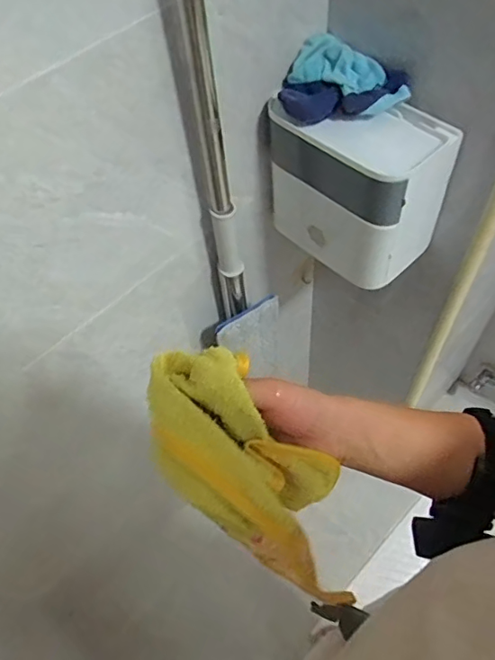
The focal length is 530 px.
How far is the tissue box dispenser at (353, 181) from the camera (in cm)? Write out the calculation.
Opposite edges: (269, 140), (462, 140)
Actual span ≈ 25.5 cm
Span in pixels = 462 − 269 = 193 px
Depth = focal length × actual span ÷ span in pixels = 530 × 25.5 ÷ 193 = 70.0 cm
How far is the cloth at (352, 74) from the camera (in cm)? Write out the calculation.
Opposite edges: (278, 91), (410, 90)
Actual span ≈ 15.8 cm
Span in pixels = √((410 − 278)² + (91 − 90)²) = 132 px
Depth = focal length × actual span ÷ span in pixels = 530 × 15.8 ÷ 132 = 63.4 cm
